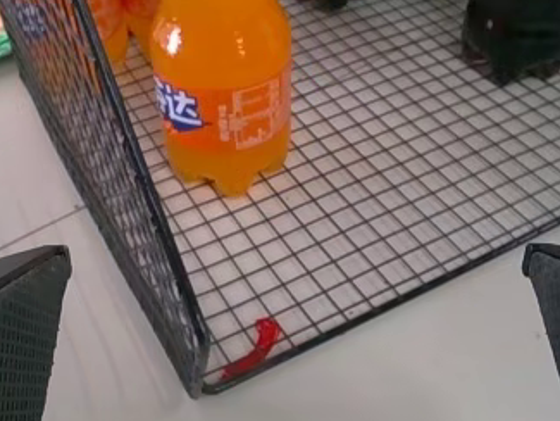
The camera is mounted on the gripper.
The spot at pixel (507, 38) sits 37 centimetres from the camera.
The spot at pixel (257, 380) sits 25 centimetres from the camera.
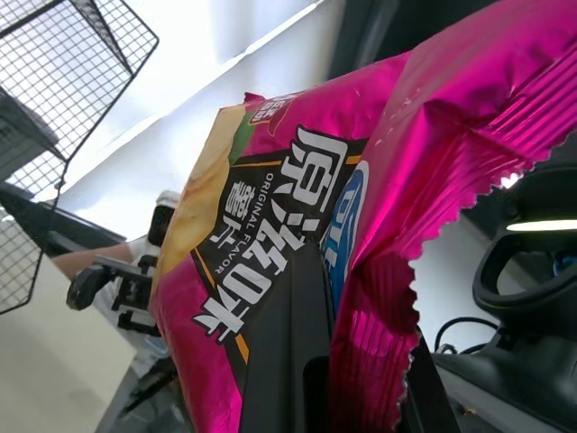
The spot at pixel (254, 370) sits 6 centimetres from the camera.
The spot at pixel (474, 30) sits 7 centimetres from the camera.
